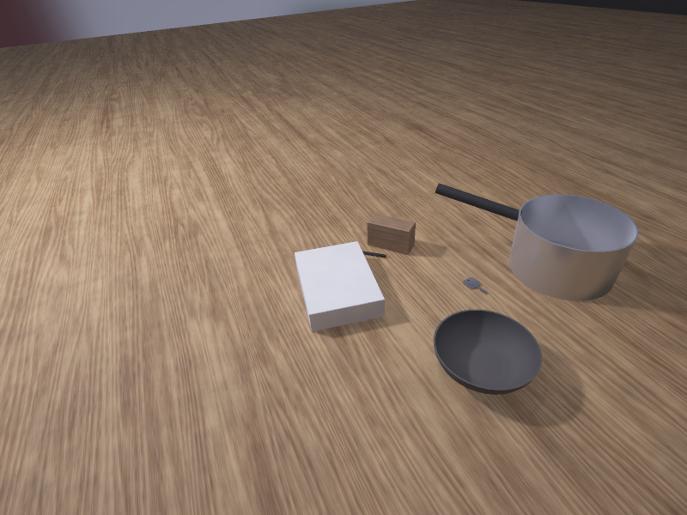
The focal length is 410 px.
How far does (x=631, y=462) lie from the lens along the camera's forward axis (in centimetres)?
52.0

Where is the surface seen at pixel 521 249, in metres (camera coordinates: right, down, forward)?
(0.341, -0.016, 0.779)

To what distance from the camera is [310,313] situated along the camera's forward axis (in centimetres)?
70.4

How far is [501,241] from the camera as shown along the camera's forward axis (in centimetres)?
91.4

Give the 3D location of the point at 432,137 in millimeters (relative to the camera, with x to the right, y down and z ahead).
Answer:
(311, -419, 1424)

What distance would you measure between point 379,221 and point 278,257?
0.784 ft

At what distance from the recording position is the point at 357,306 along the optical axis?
718 mm

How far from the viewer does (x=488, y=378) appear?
24.64 inches

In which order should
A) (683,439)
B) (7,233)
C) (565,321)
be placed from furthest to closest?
(7,233)
(565,321)
(683,439)

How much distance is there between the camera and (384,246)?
90.9 centimetres

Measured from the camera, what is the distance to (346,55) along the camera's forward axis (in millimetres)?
2604

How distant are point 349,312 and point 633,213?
0.759 meters

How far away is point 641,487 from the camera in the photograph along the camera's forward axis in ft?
1.627

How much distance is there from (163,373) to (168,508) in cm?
22.0

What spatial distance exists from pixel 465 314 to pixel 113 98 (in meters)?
2.156

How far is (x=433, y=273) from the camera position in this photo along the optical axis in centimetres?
83.9

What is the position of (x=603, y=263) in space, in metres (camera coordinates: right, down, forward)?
(0.444, 0.010, 0.697)

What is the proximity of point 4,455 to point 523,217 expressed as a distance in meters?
0.959

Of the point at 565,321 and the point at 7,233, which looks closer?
the point at 565,321

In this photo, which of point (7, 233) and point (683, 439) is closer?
point (683, 439)

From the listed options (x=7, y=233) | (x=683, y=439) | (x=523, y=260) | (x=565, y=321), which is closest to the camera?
(x=683, y=439)

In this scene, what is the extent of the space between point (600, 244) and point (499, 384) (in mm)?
427

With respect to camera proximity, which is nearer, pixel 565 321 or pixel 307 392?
pixel 307 392
